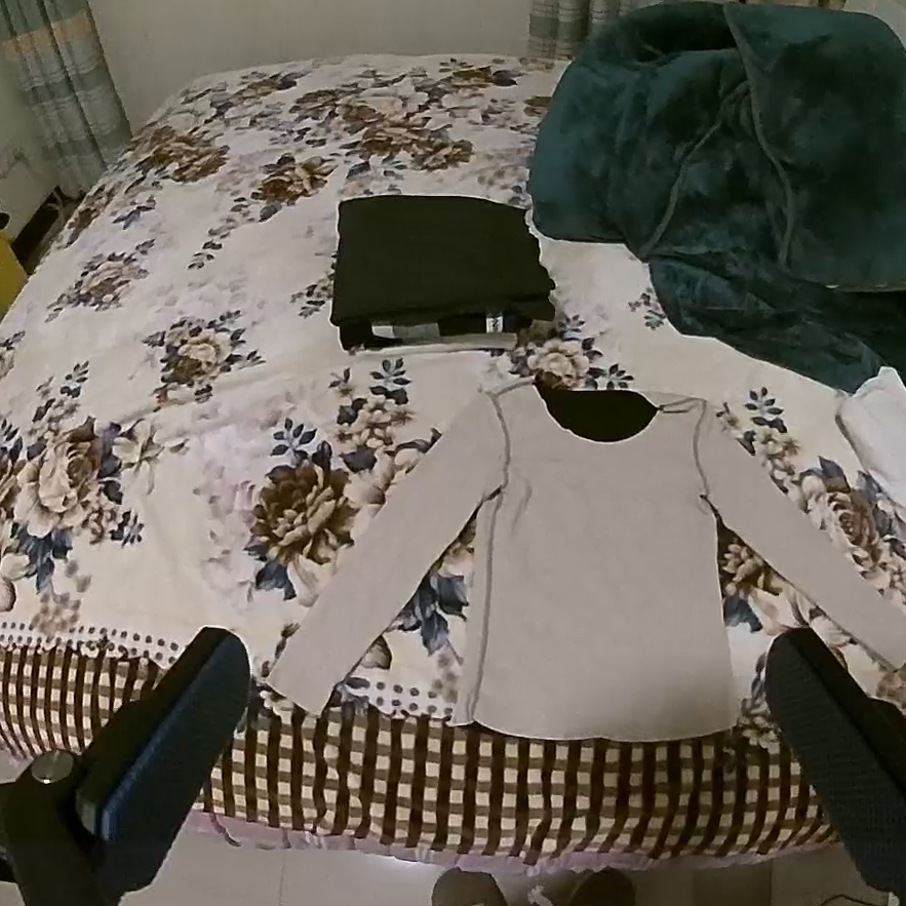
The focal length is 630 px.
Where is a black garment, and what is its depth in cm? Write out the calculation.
Pixel: (450, 262)
Edges: (334, 275), (537, 255)
Size in pixels = sqrt((537 - 334)^2 + (275 - 255)^2) = 204 px
Actual size: about 28.4 cm
Distance = focal length * actual size / size in pixels = 630 * 28.4 / 204 = 87.7 cm
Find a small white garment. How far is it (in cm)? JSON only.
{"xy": [896, 447], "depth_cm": 81.1}
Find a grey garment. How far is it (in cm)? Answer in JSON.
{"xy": [593, 619], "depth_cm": 71.7}
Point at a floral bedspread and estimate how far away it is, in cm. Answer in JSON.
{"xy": [166, 447], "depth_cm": 82.0}
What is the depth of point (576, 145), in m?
1.031
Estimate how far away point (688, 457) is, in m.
0.830
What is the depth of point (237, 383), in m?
0.881
